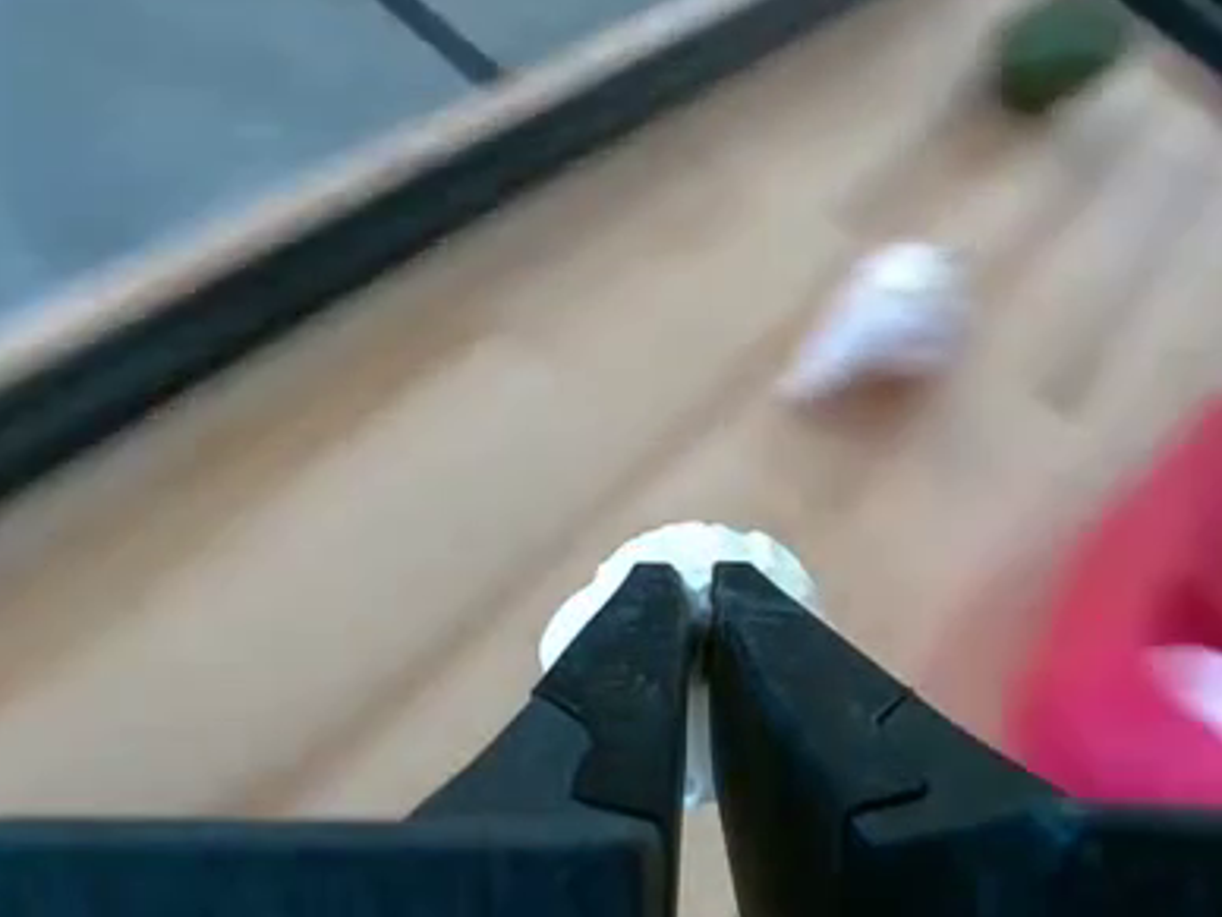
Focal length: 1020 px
The true length of the green fruit, not its pixel size, is 64 mm.
The green fruit is approximately 41 mm in width.
In this image, the depth of the green fruit is roughly 448 mm.
